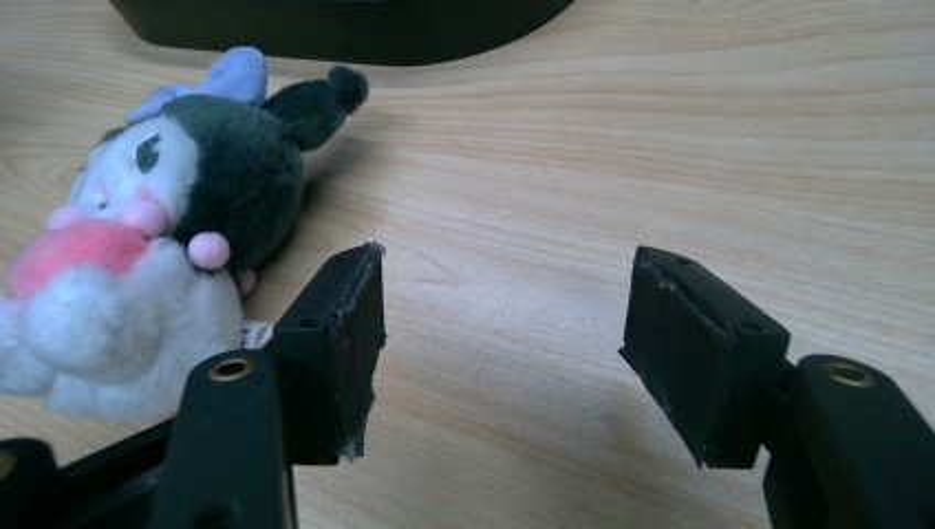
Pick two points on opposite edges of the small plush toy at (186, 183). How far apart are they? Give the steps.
Real size ≈ 11.6 cm
Edges: (69, 413), (253, 52)
Apparent size = √((253 − 69)² + (413 − 52)²) = 405 px
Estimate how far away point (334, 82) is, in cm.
16.4
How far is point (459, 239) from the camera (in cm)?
15.4
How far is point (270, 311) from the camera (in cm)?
15.3
